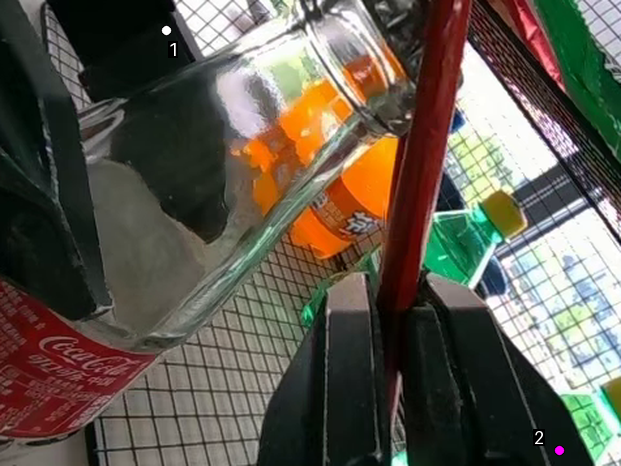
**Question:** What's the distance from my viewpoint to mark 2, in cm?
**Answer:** 5.8 cm.

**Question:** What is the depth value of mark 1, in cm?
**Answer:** 13.9 cm.

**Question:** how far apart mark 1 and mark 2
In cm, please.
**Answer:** 13.2 cm.

